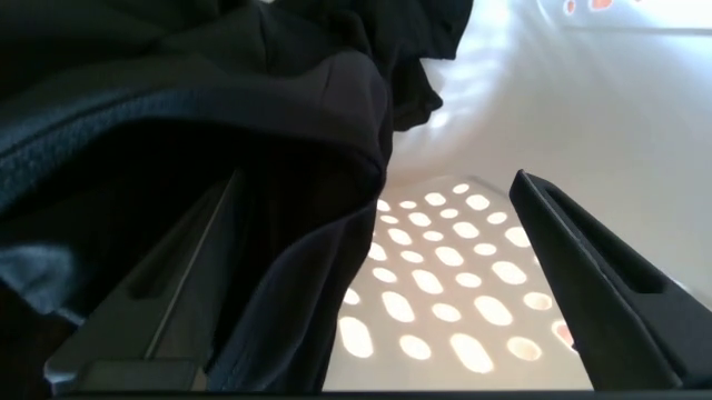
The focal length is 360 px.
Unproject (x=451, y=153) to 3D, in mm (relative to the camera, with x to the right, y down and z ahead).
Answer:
(110, -54, 420)

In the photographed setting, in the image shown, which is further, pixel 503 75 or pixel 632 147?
pixel 503 75

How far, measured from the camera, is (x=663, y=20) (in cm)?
28.4

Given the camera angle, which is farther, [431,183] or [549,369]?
[431,183]

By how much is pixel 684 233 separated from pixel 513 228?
107mm

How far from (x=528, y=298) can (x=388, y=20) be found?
27.6 centimetres

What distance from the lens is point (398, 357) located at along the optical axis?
0.18 metres

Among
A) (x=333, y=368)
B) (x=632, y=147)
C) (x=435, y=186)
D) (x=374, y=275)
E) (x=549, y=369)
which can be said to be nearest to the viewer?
(x=333, y=368)

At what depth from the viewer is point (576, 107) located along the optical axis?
0.34 metres

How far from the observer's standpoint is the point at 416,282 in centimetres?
25.0

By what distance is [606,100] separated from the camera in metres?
0.32

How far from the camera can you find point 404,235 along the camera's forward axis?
314mm

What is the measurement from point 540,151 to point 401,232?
160 millimetres

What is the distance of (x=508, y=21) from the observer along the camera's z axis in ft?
1.32

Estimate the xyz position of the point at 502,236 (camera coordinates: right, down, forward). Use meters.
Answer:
(0.120, 0.029, 0.297)

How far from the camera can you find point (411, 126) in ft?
1.26

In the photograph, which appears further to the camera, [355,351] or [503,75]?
[503,75]

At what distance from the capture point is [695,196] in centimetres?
24.3

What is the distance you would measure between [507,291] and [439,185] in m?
0.16

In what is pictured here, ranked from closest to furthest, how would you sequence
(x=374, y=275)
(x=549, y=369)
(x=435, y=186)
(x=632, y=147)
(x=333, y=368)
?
(x=333, y=368), (x=549, y=369), (x=374, y=275), (x=632, y=147), (x=435, y=186)

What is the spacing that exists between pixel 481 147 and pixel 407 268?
0.658 ft

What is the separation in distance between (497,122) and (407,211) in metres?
0.15

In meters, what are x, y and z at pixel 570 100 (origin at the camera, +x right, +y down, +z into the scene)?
(0.206, -0.096, 0.348)
